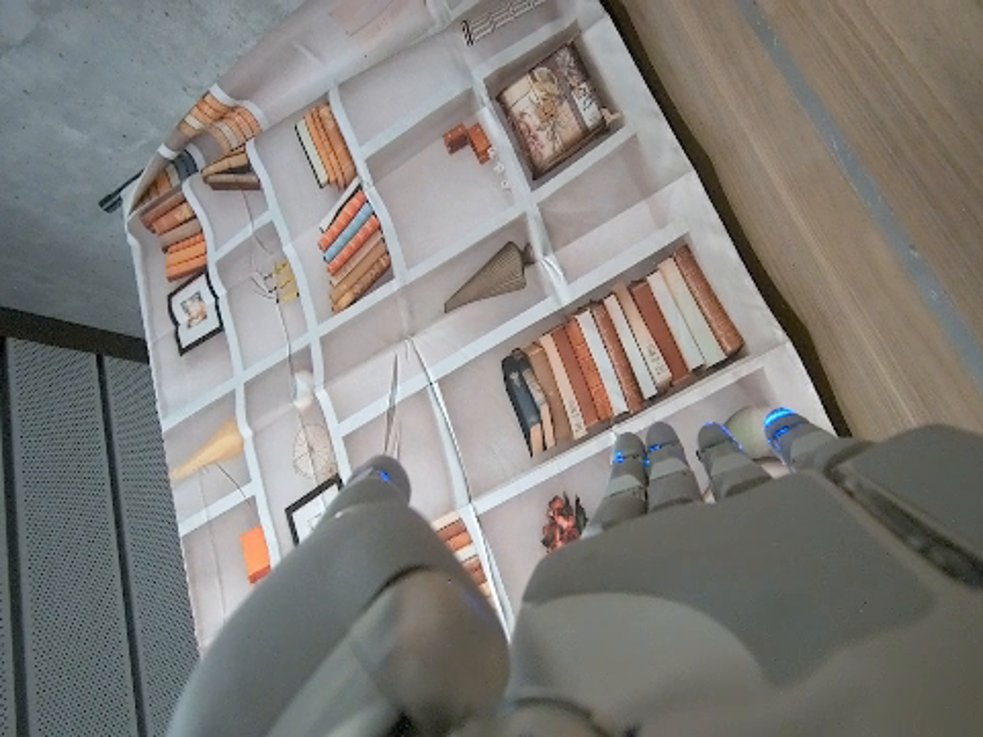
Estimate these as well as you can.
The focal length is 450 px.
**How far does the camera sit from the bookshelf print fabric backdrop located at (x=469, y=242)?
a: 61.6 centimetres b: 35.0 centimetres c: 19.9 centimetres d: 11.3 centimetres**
a

